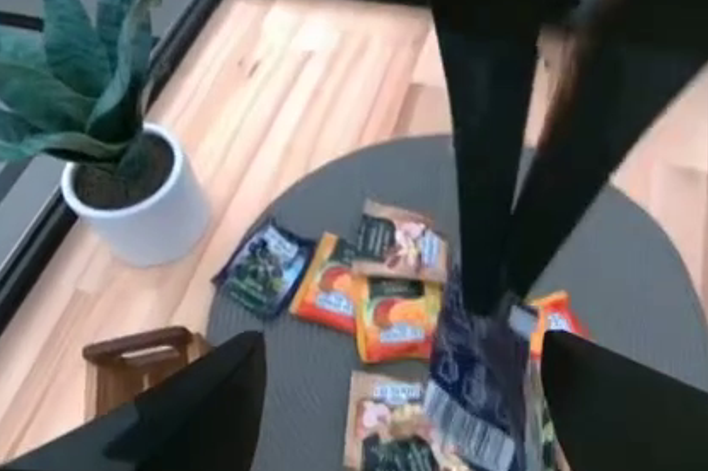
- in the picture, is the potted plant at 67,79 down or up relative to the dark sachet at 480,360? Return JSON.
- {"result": "up"}
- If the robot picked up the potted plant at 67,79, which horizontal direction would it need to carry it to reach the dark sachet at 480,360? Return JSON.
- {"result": "right"}
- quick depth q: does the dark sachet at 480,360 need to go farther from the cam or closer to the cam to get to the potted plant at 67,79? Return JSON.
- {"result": "farther"}
